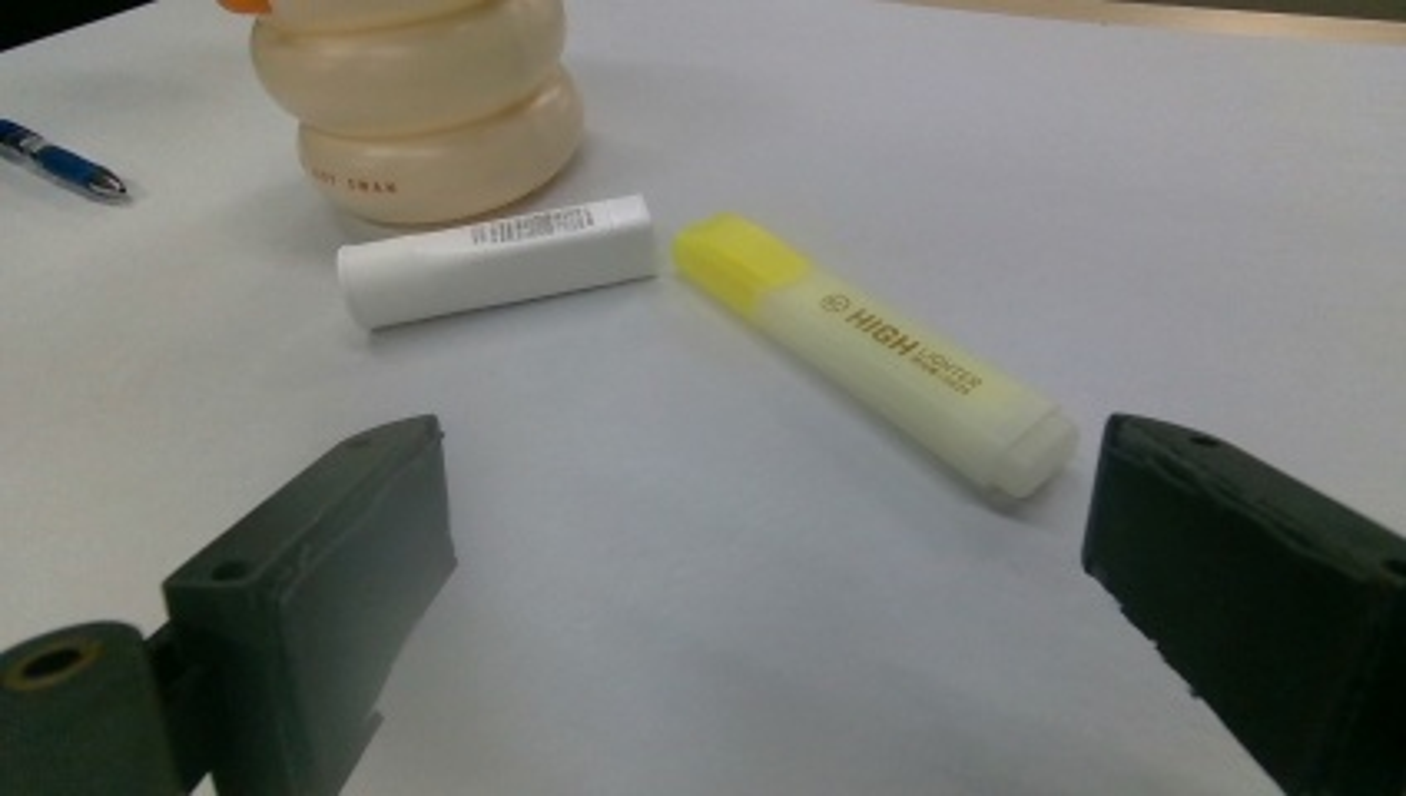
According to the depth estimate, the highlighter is 168 millimeters from the camera.
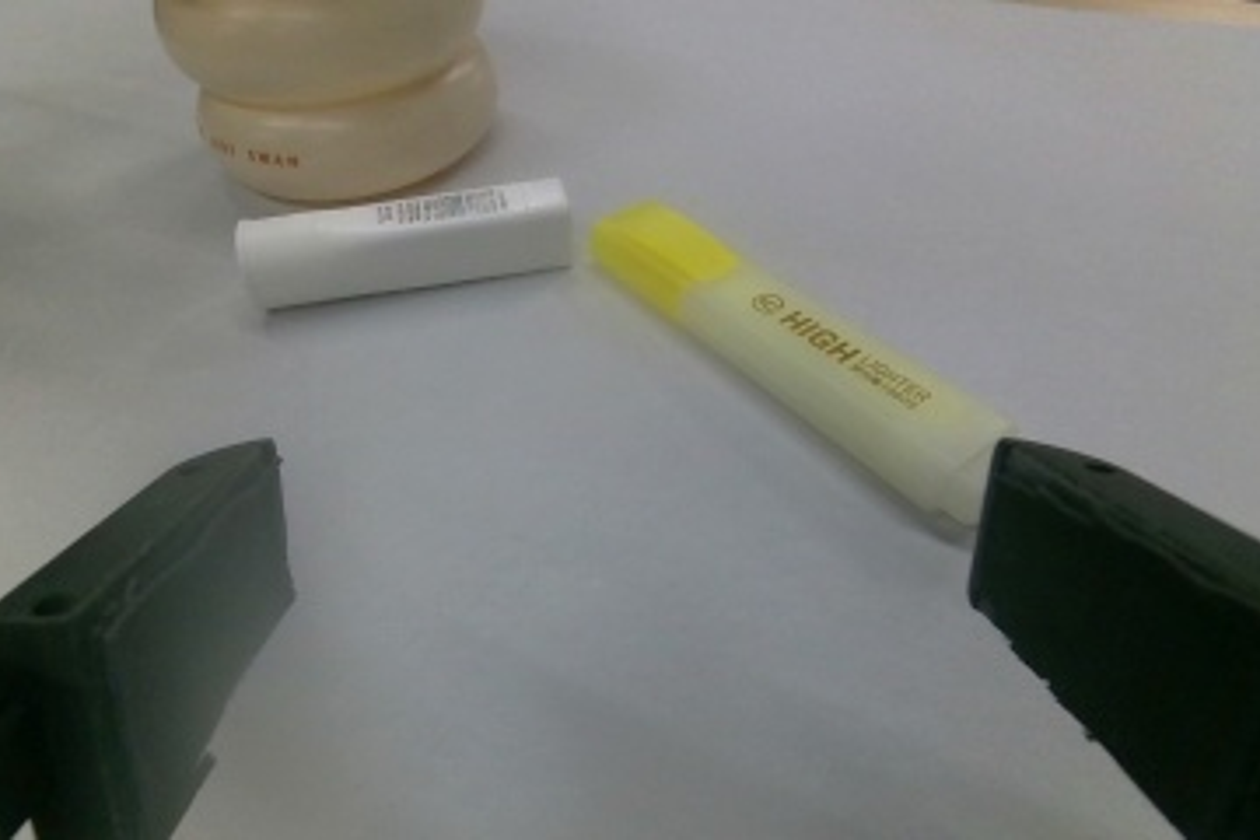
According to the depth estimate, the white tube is 198 millimeters from the camera.
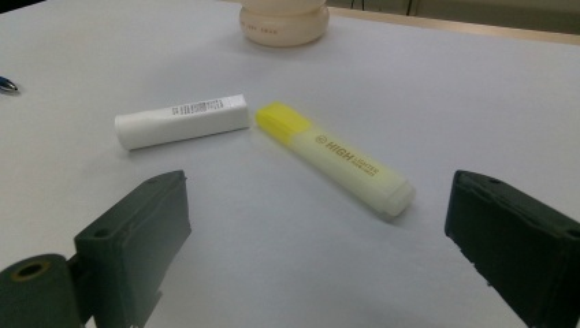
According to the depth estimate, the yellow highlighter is 177 millimeters from the camera.
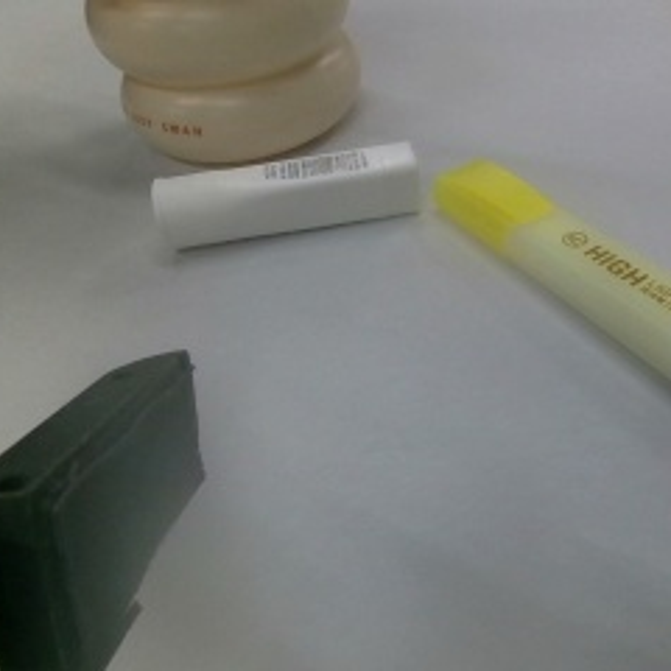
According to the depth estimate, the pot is 220 millimeters from the camera.
